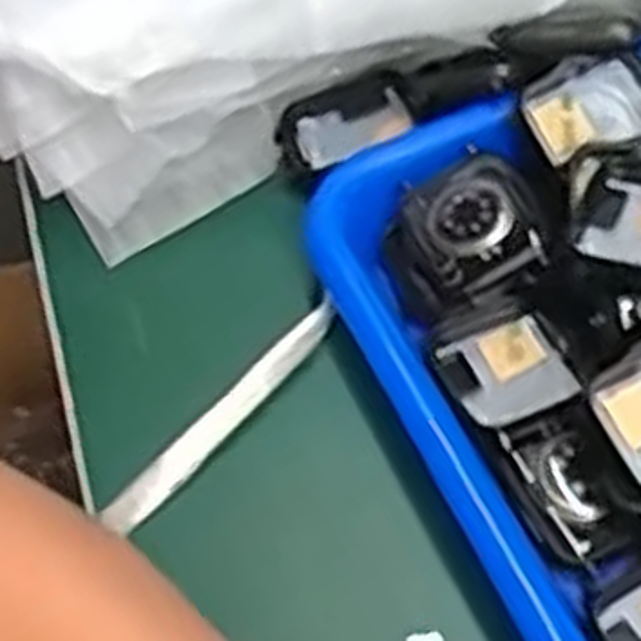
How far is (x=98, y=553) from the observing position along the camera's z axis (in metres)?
0.315

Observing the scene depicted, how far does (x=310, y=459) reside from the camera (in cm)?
37.0

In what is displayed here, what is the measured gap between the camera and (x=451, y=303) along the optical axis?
365 millimetres

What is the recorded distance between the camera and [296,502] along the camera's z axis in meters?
0.365

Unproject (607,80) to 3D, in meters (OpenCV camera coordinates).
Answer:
(0.086, -0.072, 0.393)

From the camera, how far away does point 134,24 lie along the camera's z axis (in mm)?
371

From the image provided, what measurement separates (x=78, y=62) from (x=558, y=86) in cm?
14.1

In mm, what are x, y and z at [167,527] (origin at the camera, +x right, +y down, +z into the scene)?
(-42, 57, 363)

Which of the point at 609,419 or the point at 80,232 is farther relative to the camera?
the point at 80,232

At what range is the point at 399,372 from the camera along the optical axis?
36.6 centimetres

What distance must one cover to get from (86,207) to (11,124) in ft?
0.109

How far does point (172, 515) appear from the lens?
1.194ft

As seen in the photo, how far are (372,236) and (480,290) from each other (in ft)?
0.137

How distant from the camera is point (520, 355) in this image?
374 millimetres

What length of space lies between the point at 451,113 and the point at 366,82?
0.138 feet

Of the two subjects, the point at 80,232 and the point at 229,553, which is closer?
the point at 229,553

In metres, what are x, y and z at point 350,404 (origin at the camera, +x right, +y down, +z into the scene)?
(0.008, 0.024, 0.375)

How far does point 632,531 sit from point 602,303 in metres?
0.060

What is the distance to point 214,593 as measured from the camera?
0.357 m

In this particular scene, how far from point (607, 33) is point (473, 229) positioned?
74mm
